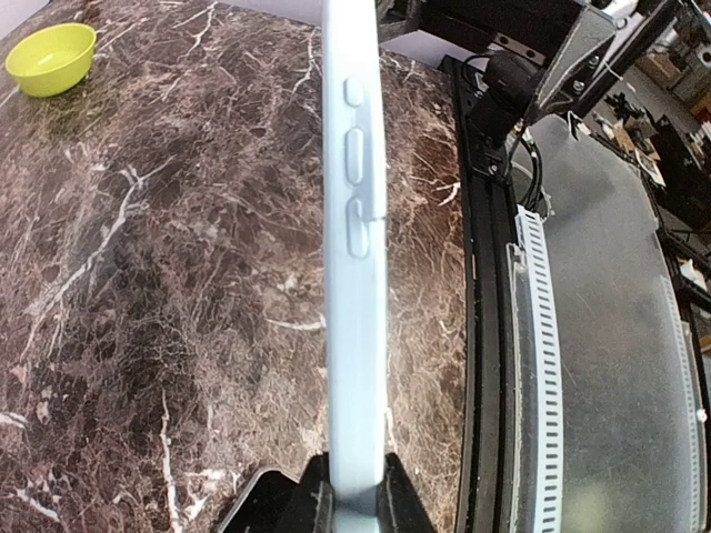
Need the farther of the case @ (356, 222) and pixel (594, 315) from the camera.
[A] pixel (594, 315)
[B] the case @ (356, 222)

[A] pixel (594, 315)

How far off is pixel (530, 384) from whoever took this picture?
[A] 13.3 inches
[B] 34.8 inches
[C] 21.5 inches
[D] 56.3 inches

[A] 13.3 inches

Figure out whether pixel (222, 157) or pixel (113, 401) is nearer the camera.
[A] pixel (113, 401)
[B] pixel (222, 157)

[A] pixel (113, 401)

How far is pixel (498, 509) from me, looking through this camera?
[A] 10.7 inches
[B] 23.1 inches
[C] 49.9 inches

[A] 10.7 inches

